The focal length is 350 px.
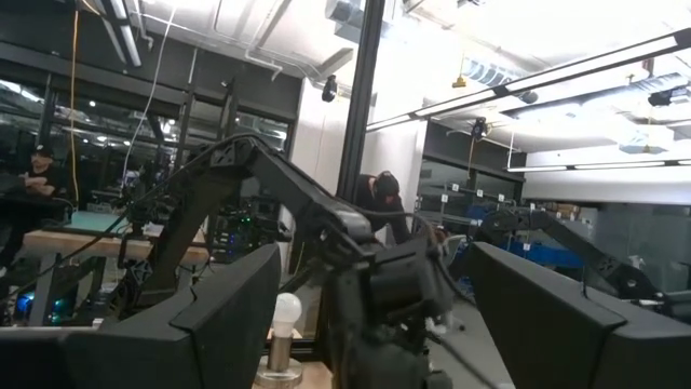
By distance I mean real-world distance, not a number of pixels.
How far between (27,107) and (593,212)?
6903 millimetres

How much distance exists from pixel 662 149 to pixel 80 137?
645.3 centimetres

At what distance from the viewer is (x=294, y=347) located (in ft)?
2.447

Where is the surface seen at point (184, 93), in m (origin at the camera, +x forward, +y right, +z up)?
(4.042, -1.905, 1.216)

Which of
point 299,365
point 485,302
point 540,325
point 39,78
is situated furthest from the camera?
point 39,78

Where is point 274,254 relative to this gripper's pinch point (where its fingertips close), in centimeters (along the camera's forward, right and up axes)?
(-1.2, -3.0, 0.3)

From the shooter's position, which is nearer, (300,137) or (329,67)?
(329,67)

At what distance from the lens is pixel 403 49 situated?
11.316 ft

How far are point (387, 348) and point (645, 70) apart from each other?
3.891m

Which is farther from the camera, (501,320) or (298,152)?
(298,152)

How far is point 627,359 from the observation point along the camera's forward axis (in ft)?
0.178

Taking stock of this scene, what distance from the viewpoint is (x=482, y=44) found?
324.5 cm

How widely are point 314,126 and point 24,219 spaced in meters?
3.265

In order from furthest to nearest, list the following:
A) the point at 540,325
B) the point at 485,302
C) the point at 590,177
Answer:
the point at 590,177 > the point at 485,302 > the point at 540,325

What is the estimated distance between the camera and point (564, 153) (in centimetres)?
495.8

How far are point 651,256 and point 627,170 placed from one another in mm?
1109

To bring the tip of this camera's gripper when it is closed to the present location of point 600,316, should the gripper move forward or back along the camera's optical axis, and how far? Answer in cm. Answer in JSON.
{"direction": "back", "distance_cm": 4.8}

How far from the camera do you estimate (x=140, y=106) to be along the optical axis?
154.15 inches

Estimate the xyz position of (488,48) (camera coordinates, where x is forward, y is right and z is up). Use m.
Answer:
(3.262, 1.322, 1.408)

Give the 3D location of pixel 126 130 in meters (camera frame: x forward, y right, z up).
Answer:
(3.741, -2.386, 0.732)

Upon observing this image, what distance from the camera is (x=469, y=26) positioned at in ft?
9.997

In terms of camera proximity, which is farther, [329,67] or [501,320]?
[329,67]

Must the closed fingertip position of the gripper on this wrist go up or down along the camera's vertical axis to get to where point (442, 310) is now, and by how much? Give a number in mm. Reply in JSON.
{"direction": "down", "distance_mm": 89}

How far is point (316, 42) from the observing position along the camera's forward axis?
3.900m

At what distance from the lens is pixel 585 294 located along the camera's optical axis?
0.071 m

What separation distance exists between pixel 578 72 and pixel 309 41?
2.664 m

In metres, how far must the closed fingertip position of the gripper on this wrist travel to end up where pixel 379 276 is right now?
0.249
